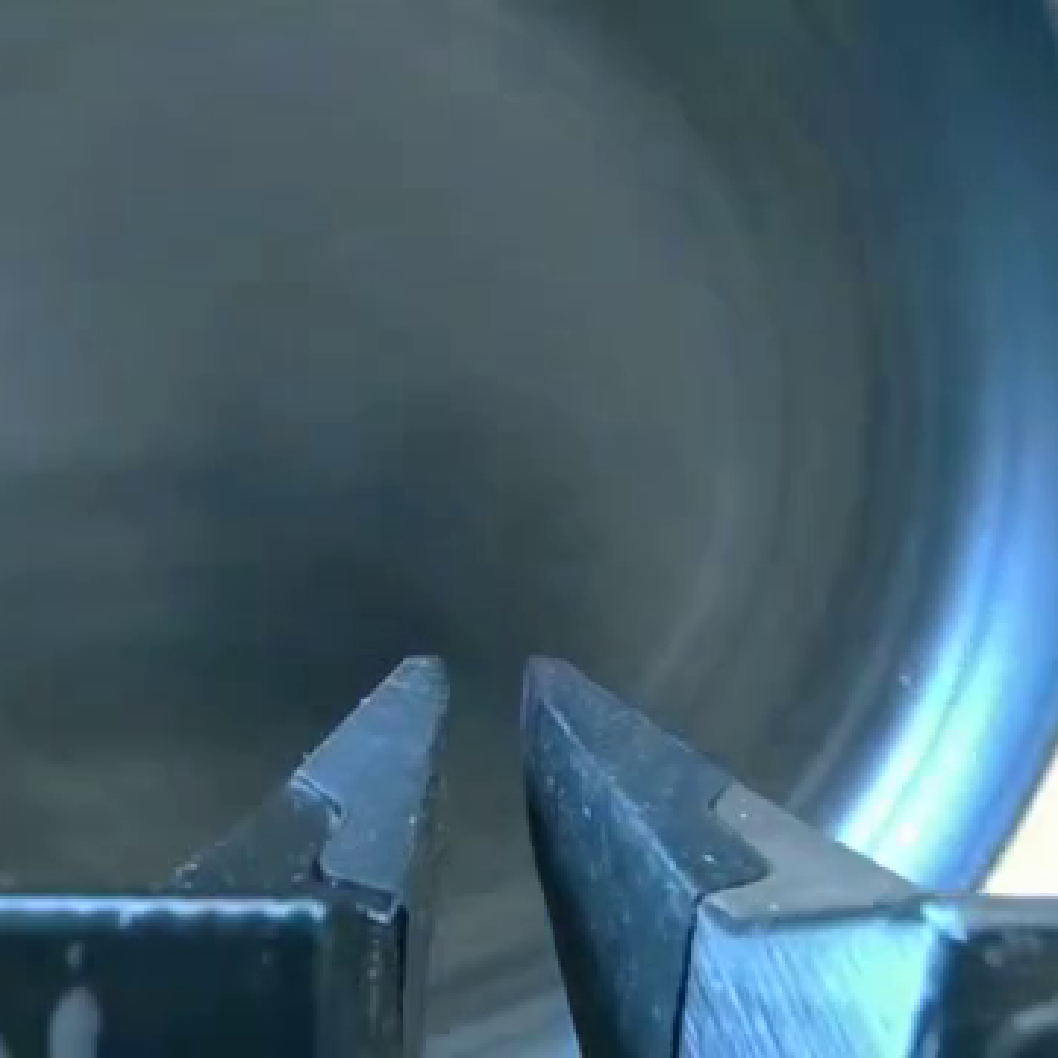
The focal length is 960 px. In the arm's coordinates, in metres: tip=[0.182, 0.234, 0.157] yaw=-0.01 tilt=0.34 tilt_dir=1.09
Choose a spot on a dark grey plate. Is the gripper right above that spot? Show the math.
Dark grey plate: at (113, 362)
Going straight down, the gripper lands at: (455, 666)
Error right in the image ~ -0.045 m
Error up in the image ~ 0.042 m
Image right, in the arm's axes = (cos(yaw), sin(yaw)) = (cos(-0.01), sin(-0.01)) = (1.000, -0.010)
Image up, in the arm's axes = (-sin(yaw), cos(yaw)) = (0.010, 1.000)
Move = error right * image right + error up * image up = -0.045 * (1.000, -0.010) + 0.042 * (0.010, 1.000) = (-0.045, 0.042) m
Goal = tip + move = (0.182, 0.234) + (-0.045, 0.042) = (0.137, 0.276) m
Length of the move = sqrt((-0.045)**2 + 0.042**2) = 0.062 m
Lined up (within 0.02 m)? 0.062 >= 0.02, so no
